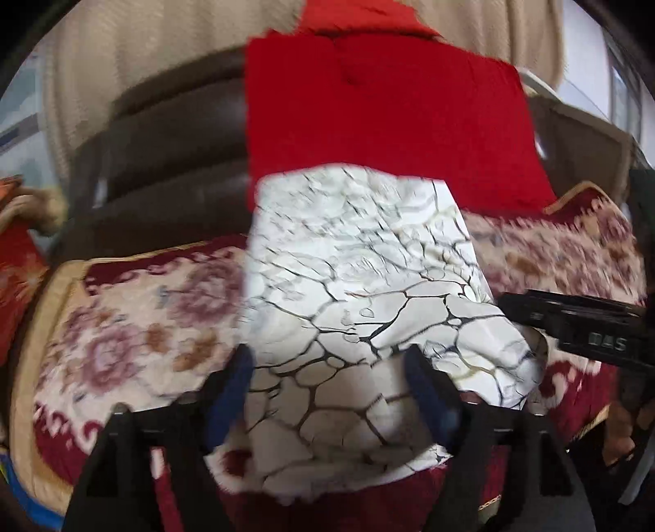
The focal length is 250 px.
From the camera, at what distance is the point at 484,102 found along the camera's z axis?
0.444 metres

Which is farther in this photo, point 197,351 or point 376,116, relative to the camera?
point 376,116

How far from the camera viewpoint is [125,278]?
33.6 cm

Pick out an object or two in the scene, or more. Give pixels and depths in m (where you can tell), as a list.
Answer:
- floral blanket [123,327]: 0.245 m
- white crackle-print garment [361,262]
- red cushion [385,130]: 0.449 m

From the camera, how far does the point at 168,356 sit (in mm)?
212

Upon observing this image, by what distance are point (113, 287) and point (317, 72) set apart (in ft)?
1.942

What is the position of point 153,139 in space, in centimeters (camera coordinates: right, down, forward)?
(-40.5, -33.3, 41.4)

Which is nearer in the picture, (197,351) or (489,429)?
(489,429)

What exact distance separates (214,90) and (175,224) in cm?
32.5

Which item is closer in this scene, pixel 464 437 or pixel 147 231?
pixel 464 437

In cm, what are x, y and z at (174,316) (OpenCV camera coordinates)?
(-18.0, 4.1, 25.8)

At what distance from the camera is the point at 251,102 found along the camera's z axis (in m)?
0.404

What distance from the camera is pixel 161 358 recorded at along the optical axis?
0.209m

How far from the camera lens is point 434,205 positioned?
24.5 centimetres

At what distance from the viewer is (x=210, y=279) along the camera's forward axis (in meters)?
0.306

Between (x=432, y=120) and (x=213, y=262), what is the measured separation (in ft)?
1.763

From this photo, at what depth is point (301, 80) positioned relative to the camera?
0.409 metres

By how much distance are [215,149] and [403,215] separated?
424 millimetres
